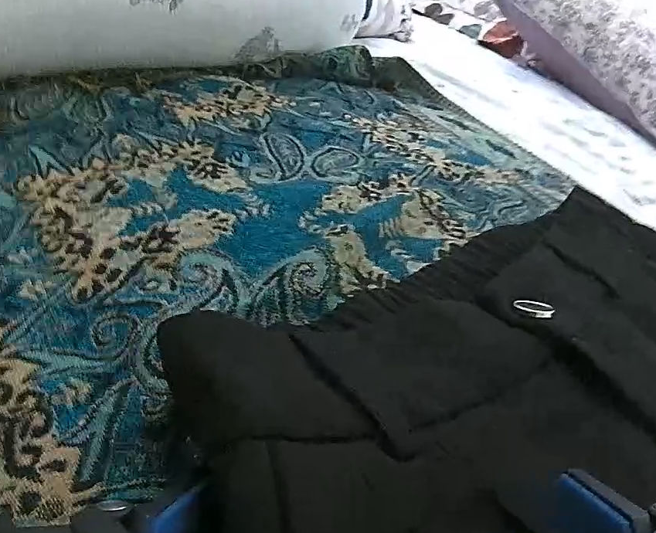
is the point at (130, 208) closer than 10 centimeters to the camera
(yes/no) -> no
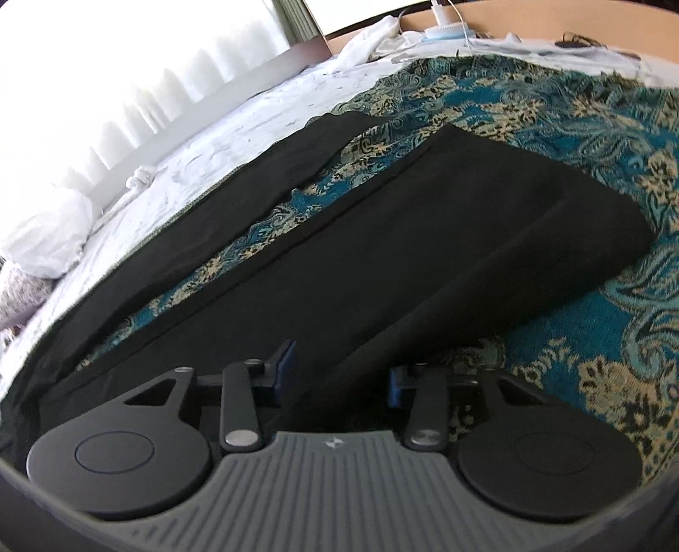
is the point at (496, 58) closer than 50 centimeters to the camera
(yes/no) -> yes
